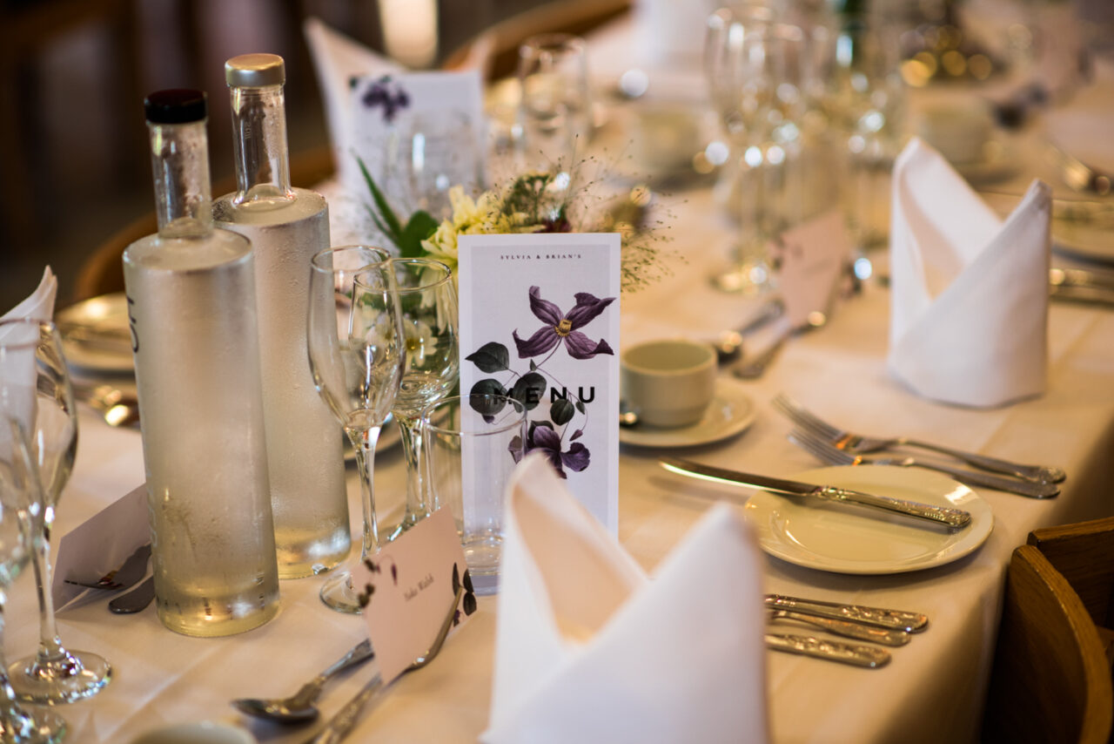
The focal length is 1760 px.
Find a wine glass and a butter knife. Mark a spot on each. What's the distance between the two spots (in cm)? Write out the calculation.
Wine glass: pixel (357, 369), depth ≈ 94.1 cm
Butter knife: pixel (818, 490), depth ≈ 107.3 cm
Difference across the image ≈ 27.6 cm
Depth difference = 107.3 - 94.1 = 13.2 cm
Straight-line distance = √(difference across the image² + depth difference²) = √(27.6² + 13.2²) = 30.6 cm
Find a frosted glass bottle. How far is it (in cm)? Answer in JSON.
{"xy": [199, 394], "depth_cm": 91.2}
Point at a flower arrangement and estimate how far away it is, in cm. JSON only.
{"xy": [528, 217], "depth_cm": 110.5}
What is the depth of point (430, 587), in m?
0.948
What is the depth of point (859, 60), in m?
1.571
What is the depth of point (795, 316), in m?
1.363
